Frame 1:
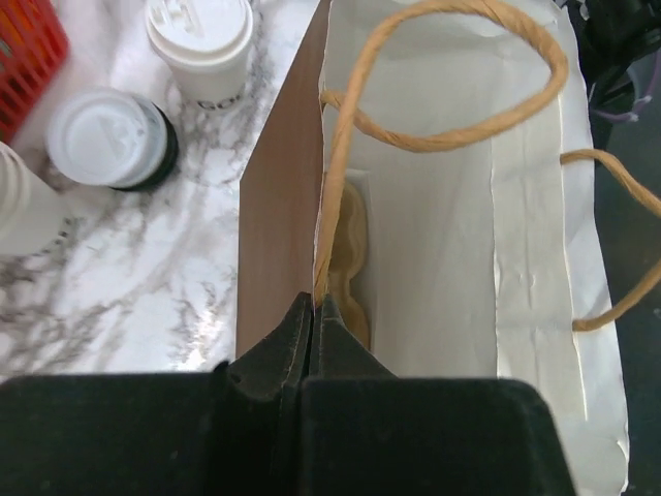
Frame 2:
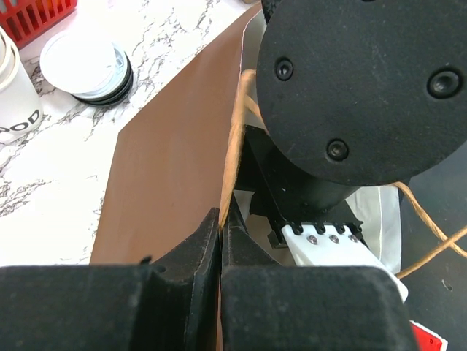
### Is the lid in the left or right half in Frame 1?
Left

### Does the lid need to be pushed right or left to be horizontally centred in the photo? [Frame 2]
Right

